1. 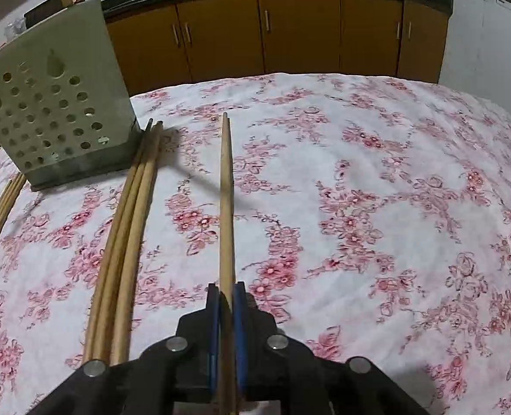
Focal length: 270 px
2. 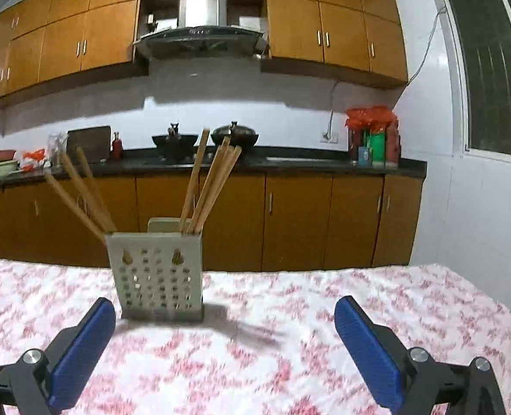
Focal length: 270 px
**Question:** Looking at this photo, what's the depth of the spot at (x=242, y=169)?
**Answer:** 59.2in

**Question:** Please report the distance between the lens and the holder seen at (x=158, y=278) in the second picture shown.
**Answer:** 13.3in

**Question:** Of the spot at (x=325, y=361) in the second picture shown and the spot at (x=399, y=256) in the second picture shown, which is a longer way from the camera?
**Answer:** the spot at (x=399, y=256) in the second picture shown

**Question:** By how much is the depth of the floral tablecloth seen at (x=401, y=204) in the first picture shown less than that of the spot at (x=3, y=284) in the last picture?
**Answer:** 7.4in

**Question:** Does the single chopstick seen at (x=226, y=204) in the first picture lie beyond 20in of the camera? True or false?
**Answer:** false

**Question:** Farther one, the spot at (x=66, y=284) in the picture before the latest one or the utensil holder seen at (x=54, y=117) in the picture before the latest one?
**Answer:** the utensil holder seen at (x=54, y=117) in the picture before the latest one

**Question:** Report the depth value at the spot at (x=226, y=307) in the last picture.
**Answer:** 16.1in

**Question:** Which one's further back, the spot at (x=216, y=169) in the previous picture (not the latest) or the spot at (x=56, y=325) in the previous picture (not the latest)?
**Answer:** the spot at (x=216, y=169) in the previous picture (not the latest)

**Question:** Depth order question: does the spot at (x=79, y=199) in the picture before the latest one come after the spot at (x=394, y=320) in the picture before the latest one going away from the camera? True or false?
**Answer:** true

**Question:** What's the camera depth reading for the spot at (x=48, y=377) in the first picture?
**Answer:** 3.6in

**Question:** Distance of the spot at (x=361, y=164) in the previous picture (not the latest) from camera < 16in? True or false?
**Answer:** true

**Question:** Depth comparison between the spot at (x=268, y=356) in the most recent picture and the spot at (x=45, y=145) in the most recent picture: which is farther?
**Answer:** the spot at (x=45, y=145) in the most recent picture

